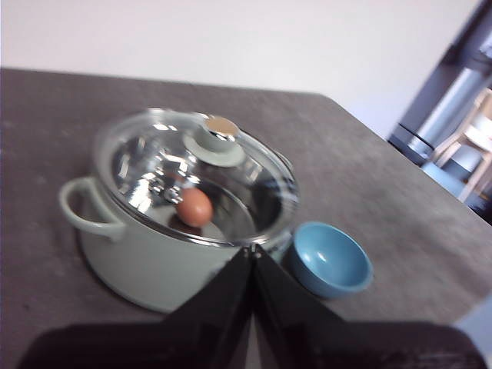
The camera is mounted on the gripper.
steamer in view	Yes.
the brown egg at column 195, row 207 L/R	Left.
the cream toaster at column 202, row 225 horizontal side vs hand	Not in view.
